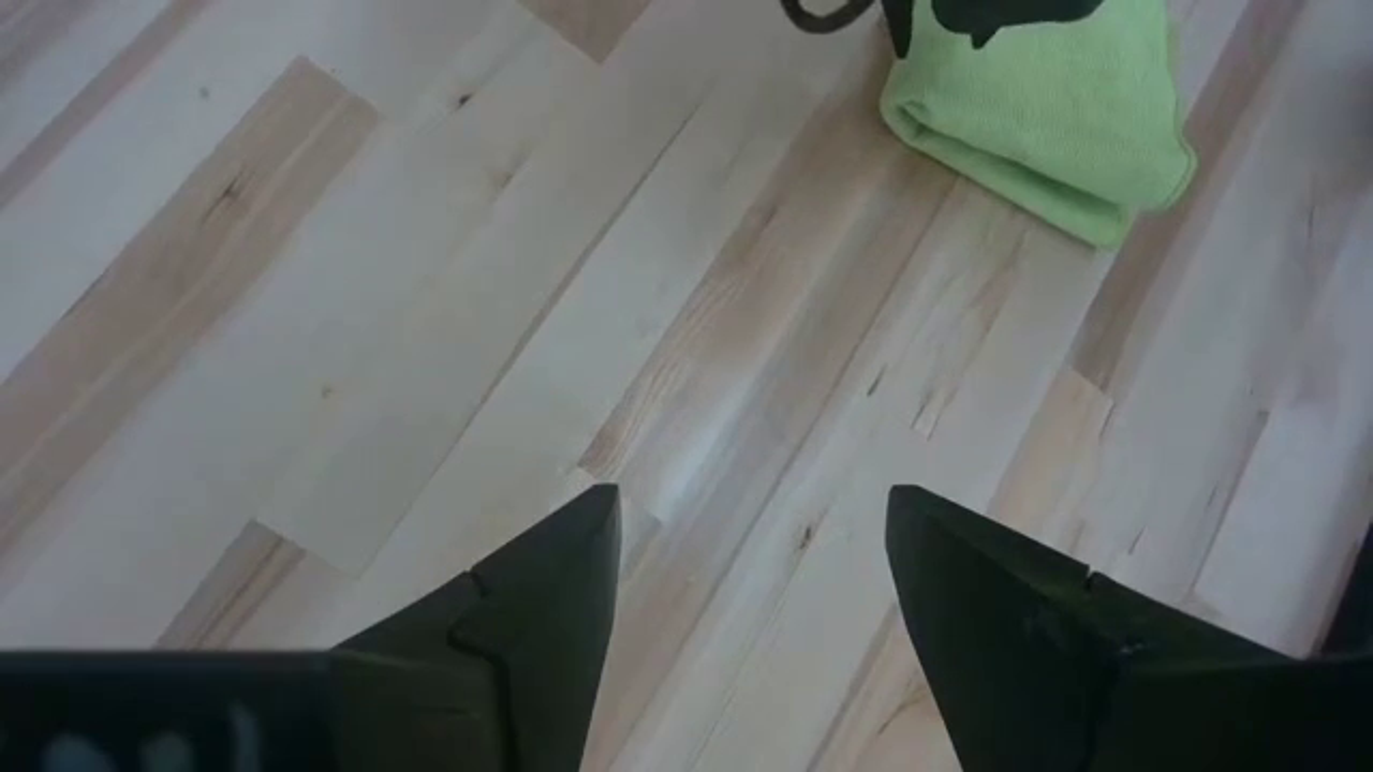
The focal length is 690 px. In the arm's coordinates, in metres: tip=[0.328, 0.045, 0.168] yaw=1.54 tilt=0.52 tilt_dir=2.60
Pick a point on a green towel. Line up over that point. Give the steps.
Green towel: at (1045, 110)
Where the gripper would land: (595, 473)
Offset right in the picture: about 0.212 m
Offset up in the picture: about 0.175 m
Picture right, in the arm's axes = (cos(yaw), sin(yaw)) = (cos(1.54), sin(1.54)) = (0.031, 1.000)
Picture up, in the arm's axes = (-sin(yaw), cos(yaw)) = (-1.000, 0.031)
Move = offset right * picture right + offset up * picture up = 0.212 * (0.031, 1.000) + 0.175 * (-1.000, 0.031) = (-0.168, 0.217) m
New position = tip + move = (0.328, 0.045) + (-0.168, 0.217) = (0.160, 0.262) m
Distance to move = sqrt((-0.168)^2 + 0.217^2) = 0.274 m
Lined up to begin with (within 0.02 m)? 0.274 >= 0.02, so no
